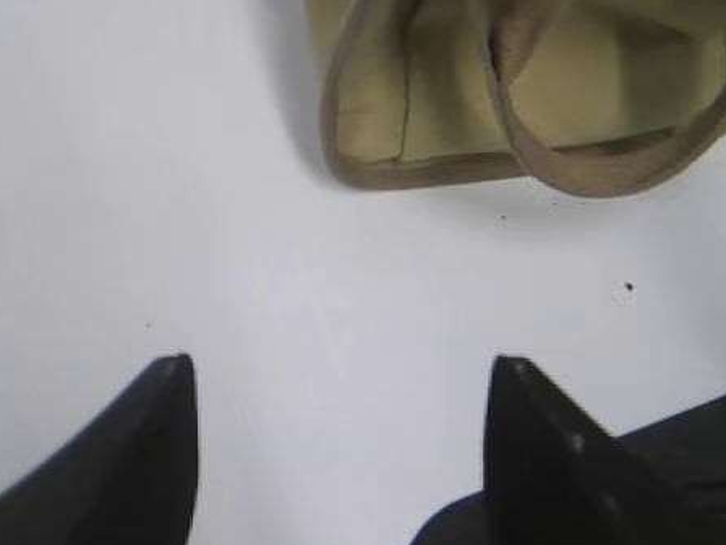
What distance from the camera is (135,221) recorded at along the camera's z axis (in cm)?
37.2

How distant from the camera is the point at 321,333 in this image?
365 millimetres

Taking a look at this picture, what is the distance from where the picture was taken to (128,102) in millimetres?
393

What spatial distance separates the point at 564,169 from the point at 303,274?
12.6cm

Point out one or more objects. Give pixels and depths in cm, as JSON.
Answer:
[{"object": "bag", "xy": [367, 65], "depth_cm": 33.1}]

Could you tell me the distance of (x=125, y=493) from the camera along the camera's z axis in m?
0.084

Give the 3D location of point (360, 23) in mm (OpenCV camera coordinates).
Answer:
(-1, -95, 300)

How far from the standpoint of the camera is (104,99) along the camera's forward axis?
15.43 inches

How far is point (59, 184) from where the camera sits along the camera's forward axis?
0.374 meters

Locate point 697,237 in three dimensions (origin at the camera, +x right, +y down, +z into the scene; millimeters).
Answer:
(165, -18, 404)

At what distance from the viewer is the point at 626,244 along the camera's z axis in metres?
0.399

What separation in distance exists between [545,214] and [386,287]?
90 mm

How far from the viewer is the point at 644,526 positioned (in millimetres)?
79

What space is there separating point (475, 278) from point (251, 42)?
17.1 centimetres

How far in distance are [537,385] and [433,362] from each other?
0.258m
